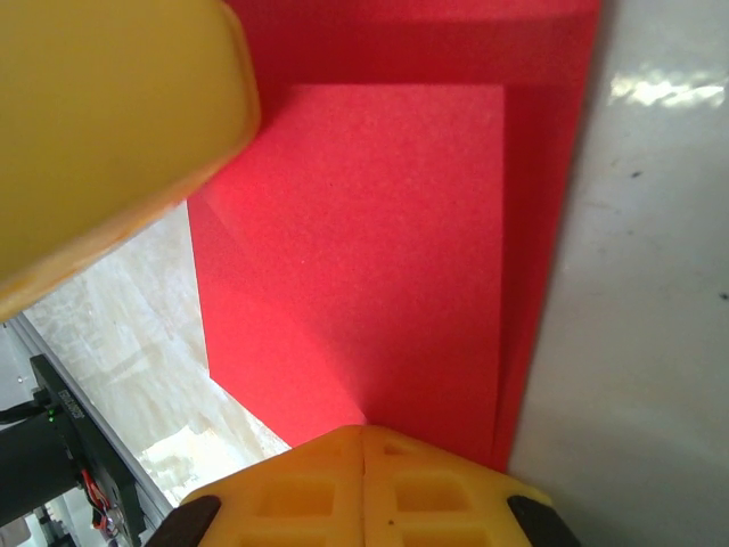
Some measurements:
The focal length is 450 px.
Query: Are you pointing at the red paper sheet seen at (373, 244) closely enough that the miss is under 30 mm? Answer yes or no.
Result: no
